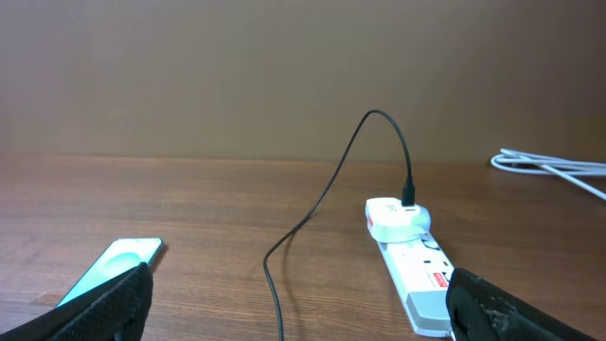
What depth does the camera see the spot at 499,268 at? Round it.
0.35 meters

How far back from the lens is the spot at 304,248? Round it.
0.39 meters

what is distance of the spot at 339,169 to the camera
Round it.
0.59 meters

The spot at 384,103 — depth? Round it.
0.58 meters

the depth at the spot at 219,102? Round it.
0.61 meters

